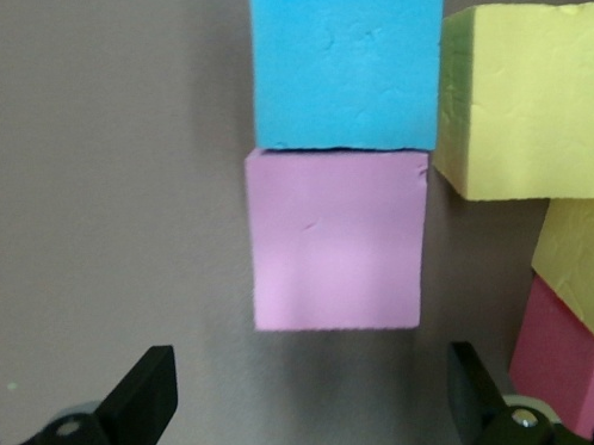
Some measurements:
[request] Using the usual image convention with the origin at the top-left corner, which has a smaller row index: the pink block at (335, 215) or the yellow block at (548, 86)?
(a) the pink block (b) the yellow block
[reply] b
[request] Scanning the photo from right to left, which object comes up first: the yellow block at (548, 86) or the pink block at (335, 215)?
(a) the pink block (b) the yellow block
[reply] b
[request] Two claims: the blue block at (346, 18) is to the left of the yellow block at (548, 86), or the blue block at (346, 18) is to the right of the yellow block at (548, 86), from the camera's view. Which direction appears in the false claim: left or right?
(a) right (b) left
[reply] a
